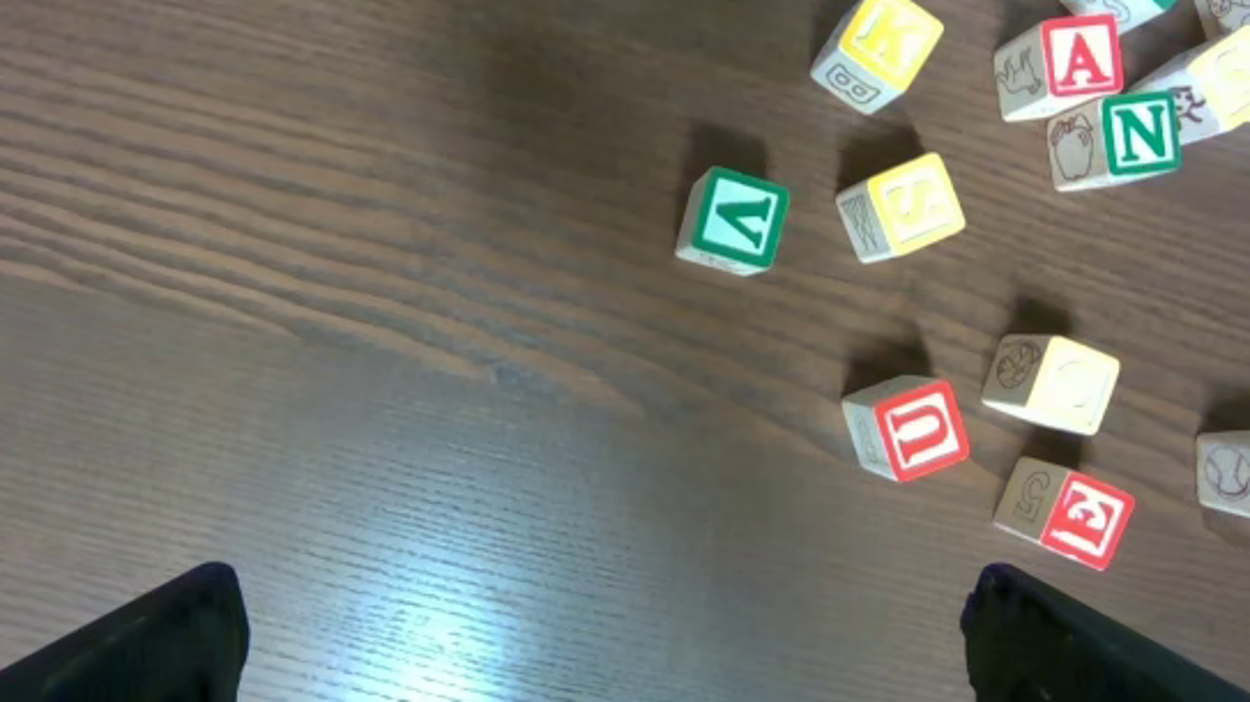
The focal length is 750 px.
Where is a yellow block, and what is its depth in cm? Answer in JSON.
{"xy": [894, 33], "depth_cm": 26.5}
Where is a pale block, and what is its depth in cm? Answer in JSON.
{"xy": [735, 217], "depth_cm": 26.2}
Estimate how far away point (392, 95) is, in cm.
28.2
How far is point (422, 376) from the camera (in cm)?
28.4
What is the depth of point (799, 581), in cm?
29.7
